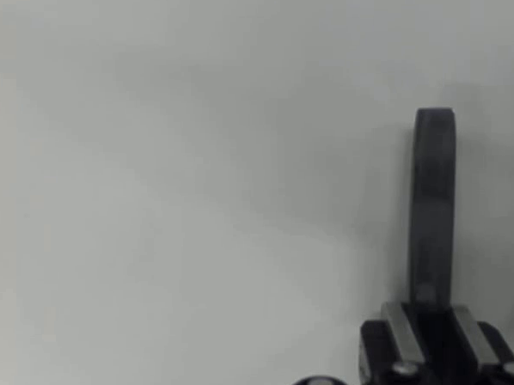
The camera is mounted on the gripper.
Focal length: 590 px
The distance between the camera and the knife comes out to 15.6 centimetres.
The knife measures 1.2 centimetres across.
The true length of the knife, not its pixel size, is 5.2 centimetres.
